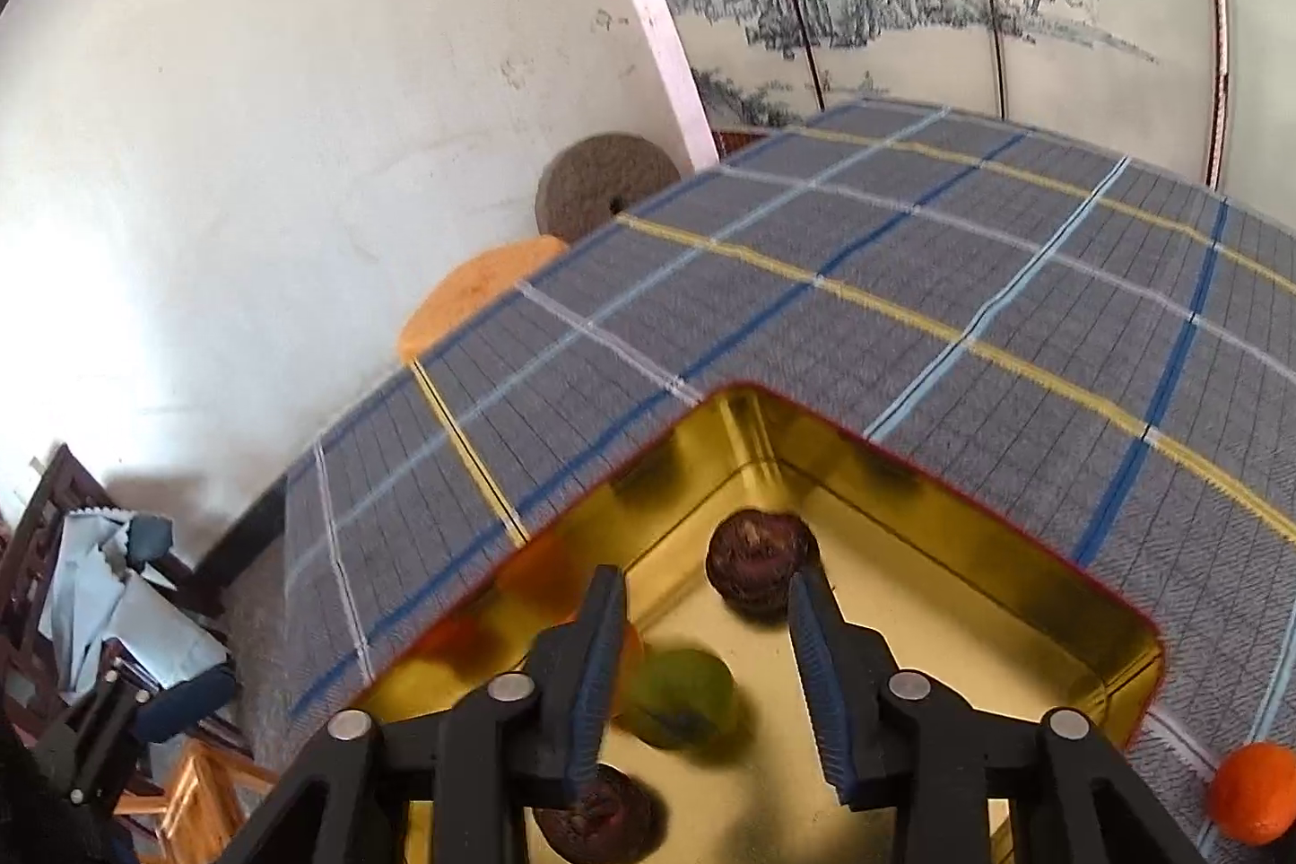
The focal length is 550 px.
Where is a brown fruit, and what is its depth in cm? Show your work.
Location: (756, 553)
Edges: (731, 606), (784, 513)
Size in the image = √((784 - 731)² + (606 - 513)²) = 107 px
True size ≈ 3.6 cm
Distance = focal length · true size / size in the image = 550 · 3.6 / 107 = 18.5 cm
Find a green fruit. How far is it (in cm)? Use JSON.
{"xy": [682, 702], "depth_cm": 14.6}
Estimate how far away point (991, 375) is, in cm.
23.1
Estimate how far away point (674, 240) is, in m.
0.40
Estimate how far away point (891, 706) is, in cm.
6.9
